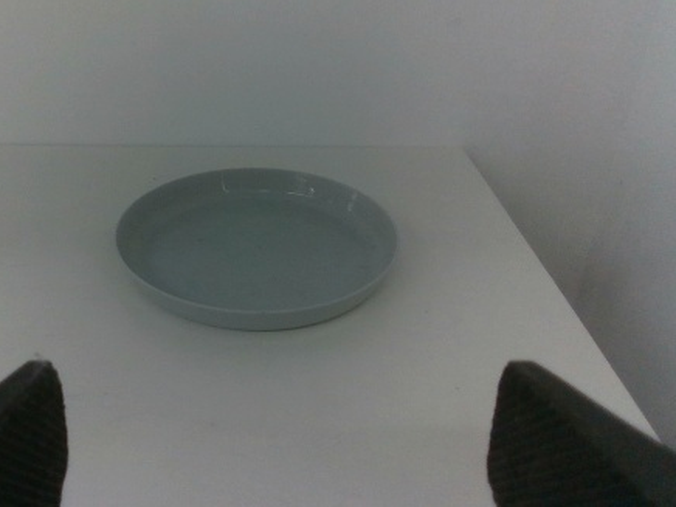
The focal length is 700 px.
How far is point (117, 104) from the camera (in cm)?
63.1
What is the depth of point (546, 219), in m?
0.698
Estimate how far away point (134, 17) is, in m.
0.594
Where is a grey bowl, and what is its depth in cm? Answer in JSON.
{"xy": [258, 248], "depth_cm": 48.1}
